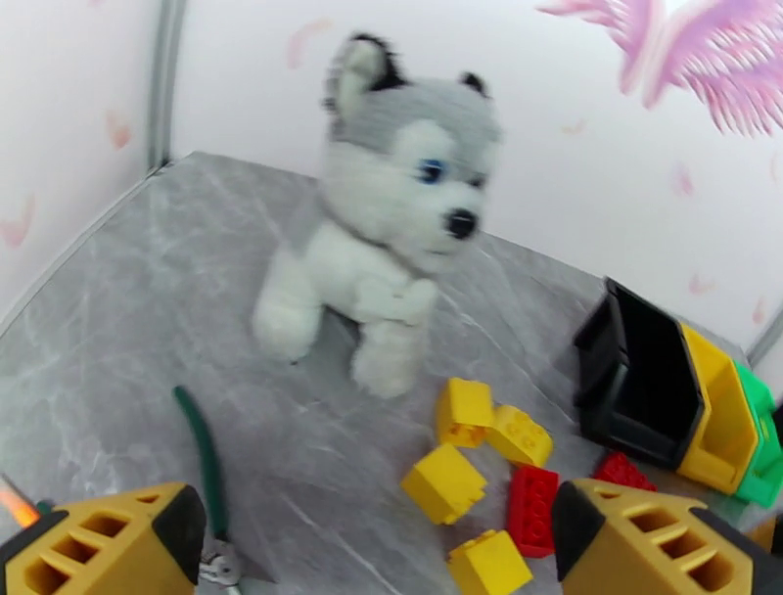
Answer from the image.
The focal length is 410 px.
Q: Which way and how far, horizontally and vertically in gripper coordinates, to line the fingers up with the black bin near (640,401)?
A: 28.9 centimeters right / 18.2 centimeters down
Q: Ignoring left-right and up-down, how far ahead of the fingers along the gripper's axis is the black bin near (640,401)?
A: 22.5 centimeters
